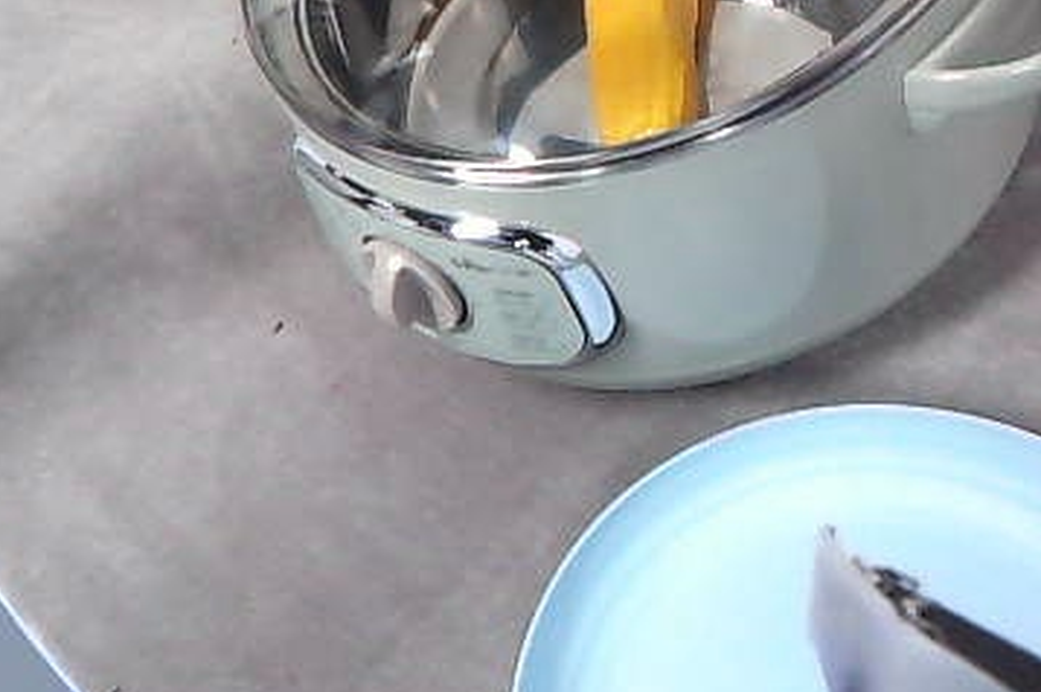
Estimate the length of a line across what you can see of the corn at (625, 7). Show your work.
Actual size ~ 3.9 cm
Edges: (585, 7), (699, 7)
Apparent size = 699 - 585 = 114 px
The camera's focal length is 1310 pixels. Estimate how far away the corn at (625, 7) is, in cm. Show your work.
Depth = focal length * actual size / apparent size = 1310 * 3.9 / 114 = 44.8 cm
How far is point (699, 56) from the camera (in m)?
0.472
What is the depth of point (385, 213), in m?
0.387
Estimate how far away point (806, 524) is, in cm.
40.6
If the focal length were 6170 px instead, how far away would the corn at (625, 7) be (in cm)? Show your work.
Depth = focal length * actual size / apparent size = 6170 * 3.9 / 114 = 211.1 cm
